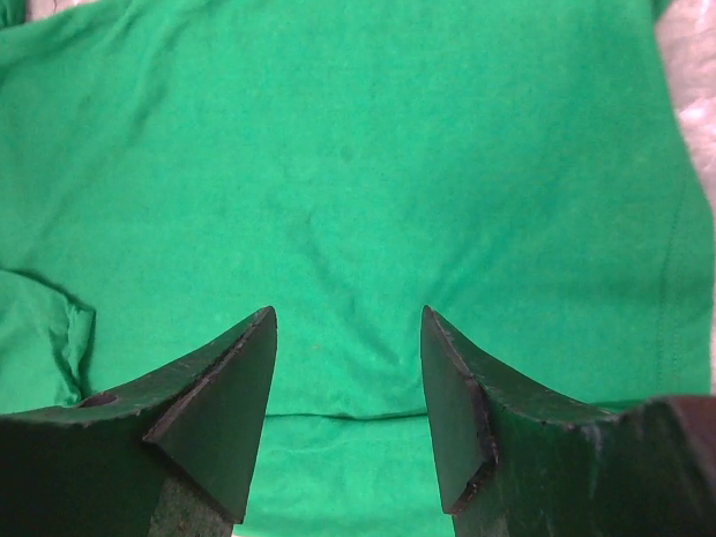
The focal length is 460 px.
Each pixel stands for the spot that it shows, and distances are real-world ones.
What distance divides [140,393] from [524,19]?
0.668ft

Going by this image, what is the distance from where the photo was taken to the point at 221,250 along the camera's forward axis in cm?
26.0

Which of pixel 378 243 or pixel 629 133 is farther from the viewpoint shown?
pixel 378 243

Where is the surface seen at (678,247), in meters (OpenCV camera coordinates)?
(0.140, -0.009, 0.195)

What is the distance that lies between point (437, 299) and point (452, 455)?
0.139 m

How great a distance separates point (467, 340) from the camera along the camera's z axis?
11.5cm

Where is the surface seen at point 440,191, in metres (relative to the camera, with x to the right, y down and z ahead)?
(0.040, -0.037, 0.218)

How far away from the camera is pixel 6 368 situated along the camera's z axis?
33.6 cm

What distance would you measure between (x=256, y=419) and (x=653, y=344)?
18.3 centimetres

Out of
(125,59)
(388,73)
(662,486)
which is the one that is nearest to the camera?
(662,486)

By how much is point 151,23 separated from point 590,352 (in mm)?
283

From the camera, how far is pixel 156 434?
66 mm

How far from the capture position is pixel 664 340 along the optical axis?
8.02 inches

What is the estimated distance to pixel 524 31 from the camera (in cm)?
19.3

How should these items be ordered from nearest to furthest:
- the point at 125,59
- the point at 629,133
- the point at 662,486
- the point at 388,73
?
the point at 662,486 < the point at 629,133 < the point at 388,73 < the point at 125,59

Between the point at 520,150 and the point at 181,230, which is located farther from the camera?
the point at 181,230

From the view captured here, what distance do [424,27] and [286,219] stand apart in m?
0.116

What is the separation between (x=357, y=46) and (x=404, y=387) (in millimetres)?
175

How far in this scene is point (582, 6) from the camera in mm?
185

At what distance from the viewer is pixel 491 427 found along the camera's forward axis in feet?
0.214

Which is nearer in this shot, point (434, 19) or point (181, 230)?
point (434, 19)

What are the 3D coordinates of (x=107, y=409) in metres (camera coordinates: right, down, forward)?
(-0.038, 0.021, 0.069)

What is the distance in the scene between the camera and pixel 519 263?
0.707 ft
